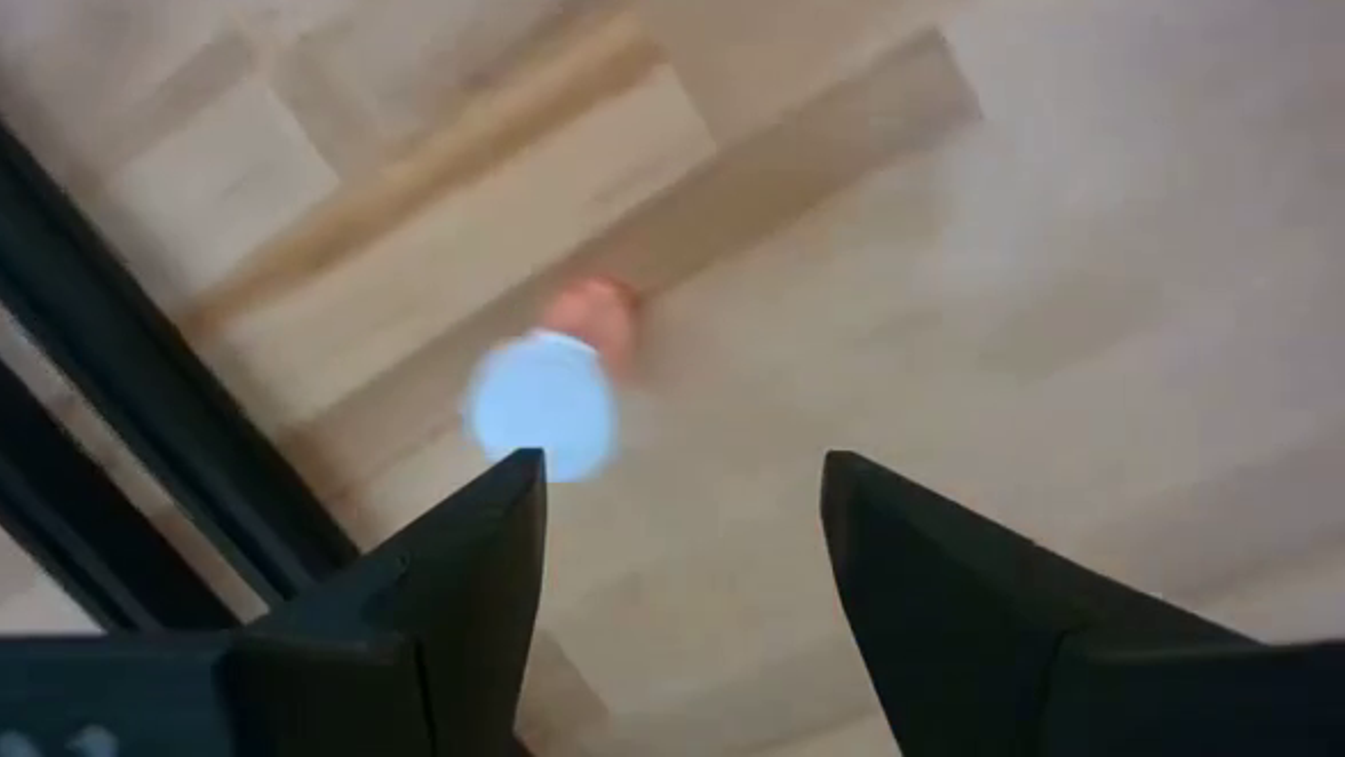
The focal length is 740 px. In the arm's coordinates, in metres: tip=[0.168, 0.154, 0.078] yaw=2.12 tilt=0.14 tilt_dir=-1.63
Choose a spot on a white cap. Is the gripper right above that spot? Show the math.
White cap: at (547, 399)
Where the gripper would land: (698, 341)
Offset right in the picture ≈ -0.026 m
Offset up in the picture ≈ 0.004 m
Picture right, in the arm's axes = (cos(yaw), sin(yaw)) = (cos(2.12), sin(2.12)) = (-0.522, 0.853)
Picture up, in the arm's axes = (-sin(yaw), cos(yaw)) = (-0.853, -0.522)
Move = offset right × picture right + offset up × picture up = -0.026 × (-0.522, 0.853) + 0.004 × (-0.853, -0.522) = (0.010, -0.024) m
Goal = tip + move = (0.168, 0.154) + (0.010, -0.024) = (0.178, 0.130) m
Distance to move = √(0.010² + (-0.024)²) = 0.026 m
Lined up (within 0.02 m)? 0.026 ≥ 0.02, so no
